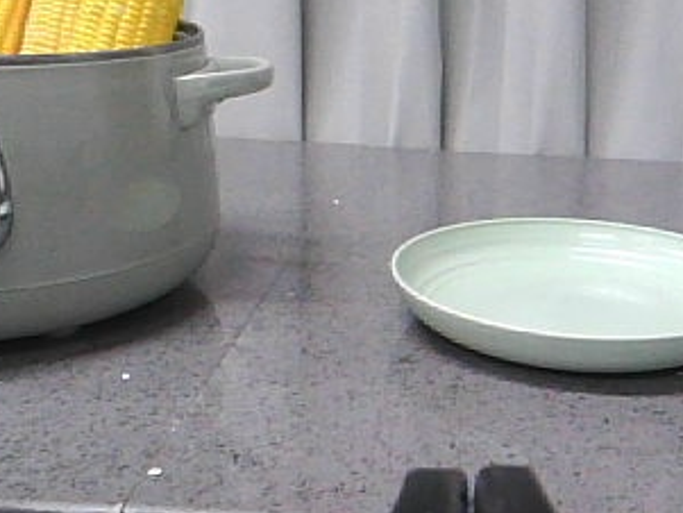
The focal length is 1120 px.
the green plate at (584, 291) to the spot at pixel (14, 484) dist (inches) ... 12.3
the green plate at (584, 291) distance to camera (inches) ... 23.6
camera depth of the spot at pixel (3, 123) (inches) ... 19.2
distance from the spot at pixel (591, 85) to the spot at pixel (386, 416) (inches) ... 22.9
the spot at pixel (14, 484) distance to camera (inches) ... 16.6
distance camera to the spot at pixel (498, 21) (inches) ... 38.1
